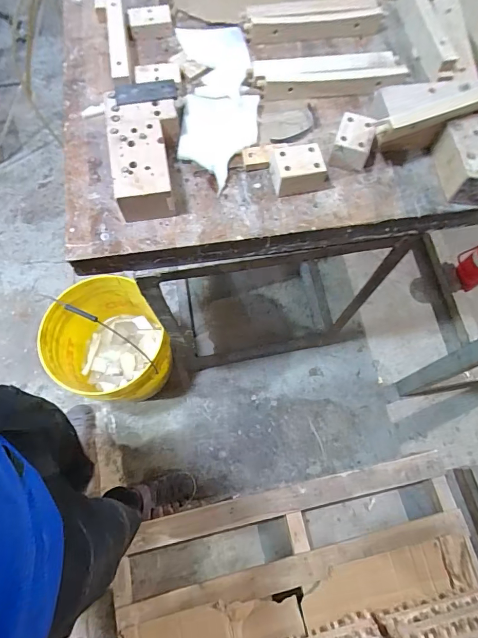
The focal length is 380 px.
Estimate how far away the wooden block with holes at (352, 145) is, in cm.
62.3
